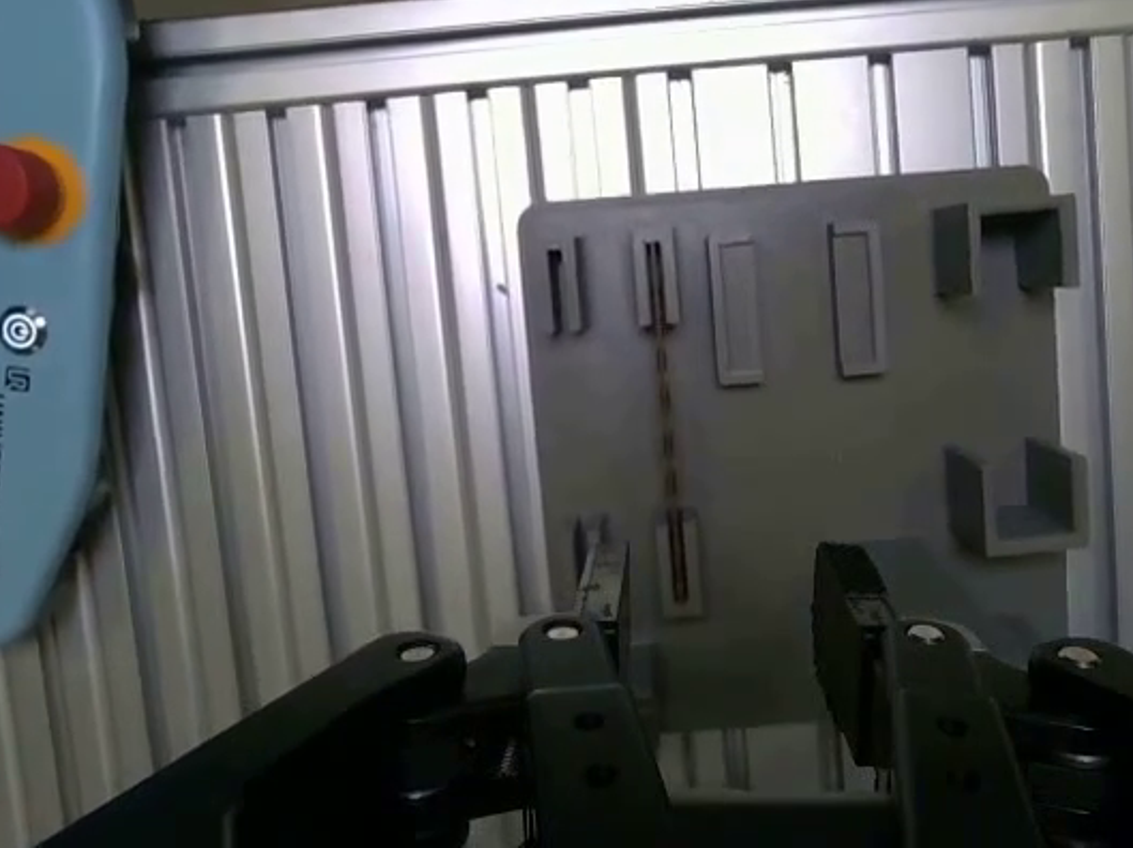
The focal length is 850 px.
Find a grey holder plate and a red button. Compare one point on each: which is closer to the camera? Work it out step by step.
Grey holder plate: pixel (862, 335), depth ~ 32.2 cm
Red button: pixel (16, 185), depth ~ 27.4 cm
Comparison: 27.4 < 32.2
Closer: red button
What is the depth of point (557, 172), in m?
0.332
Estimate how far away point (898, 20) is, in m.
0.328
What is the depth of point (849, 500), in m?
0.333
